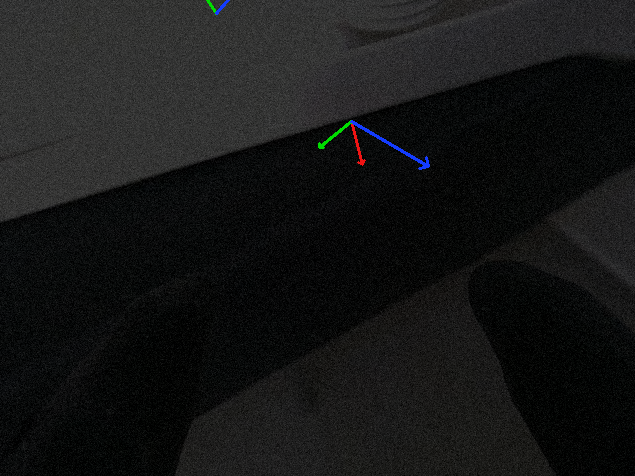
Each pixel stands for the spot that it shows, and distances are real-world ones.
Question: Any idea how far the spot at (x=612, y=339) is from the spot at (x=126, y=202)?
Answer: 22.8 centimetres

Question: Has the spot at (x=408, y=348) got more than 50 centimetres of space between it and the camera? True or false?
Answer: true

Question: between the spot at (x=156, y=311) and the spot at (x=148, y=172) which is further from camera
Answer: the spot at (x=148, y=172)

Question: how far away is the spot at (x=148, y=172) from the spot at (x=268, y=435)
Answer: 73.7 centimetres

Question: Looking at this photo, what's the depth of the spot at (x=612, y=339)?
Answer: 6.4 centimetres

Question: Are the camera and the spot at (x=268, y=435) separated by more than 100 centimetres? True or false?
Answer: false

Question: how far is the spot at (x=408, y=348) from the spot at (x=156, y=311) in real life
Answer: 82.9 centimetres

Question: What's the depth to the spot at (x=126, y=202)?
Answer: 22.7 centimetres

